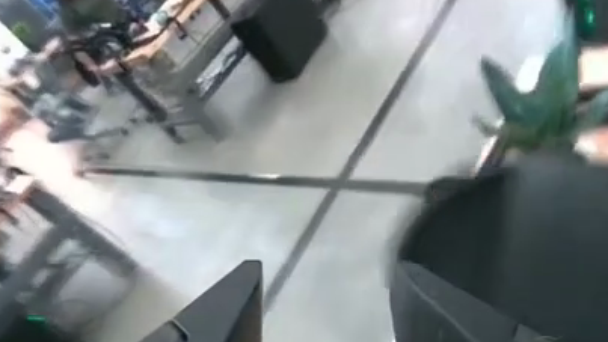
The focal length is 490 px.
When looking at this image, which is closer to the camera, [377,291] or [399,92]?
[377,291]

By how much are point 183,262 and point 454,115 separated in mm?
1734

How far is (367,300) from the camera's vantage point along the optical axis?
191.7cm

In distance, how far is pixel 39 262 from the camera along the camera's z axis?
2733 mm

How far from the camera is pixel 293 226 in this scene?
253.4 cm

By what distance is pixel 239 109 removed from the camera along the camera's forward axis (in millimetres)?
4039

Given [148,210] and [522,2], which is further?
[148,210]

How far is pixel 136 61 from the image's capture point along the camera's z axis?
338.3cm

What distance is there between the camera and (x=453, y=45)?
115.47 inches

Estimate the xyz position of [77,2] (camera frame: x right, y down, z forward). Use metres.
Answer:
(-1.709, -1.270, 3.702)

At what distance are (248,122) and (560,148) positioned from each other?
10.701ft

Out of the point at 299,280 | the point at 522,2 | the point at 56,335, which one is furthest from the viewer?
the point at 522,2

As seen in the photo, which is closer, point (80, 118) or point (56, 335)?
point (56, 335)

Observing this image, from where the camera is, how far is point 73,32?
3.754 m

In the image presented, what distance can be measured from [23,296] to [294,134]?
192.5 cm

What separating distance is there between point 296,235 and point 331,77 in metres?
1.452

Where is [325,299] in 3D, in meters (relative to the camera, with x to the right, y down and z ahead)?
(0.088, 0.547, 2.053)

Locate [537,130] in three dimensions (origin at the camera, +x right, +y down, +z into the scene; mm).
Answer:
(271, -47, 577)

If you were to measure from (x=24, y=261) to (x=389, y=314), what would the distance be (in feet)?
6.850

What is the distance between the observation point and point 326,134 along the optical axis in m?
3.010

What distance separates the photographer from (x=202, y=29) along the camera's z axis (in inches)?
152.41

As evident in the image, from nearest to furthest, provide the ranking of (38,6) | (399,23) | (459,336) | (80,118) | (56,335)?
(459,336) → (56,335) → (399,23) → (38,6) → (80,118)

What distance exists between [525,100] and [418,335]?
1.908ft
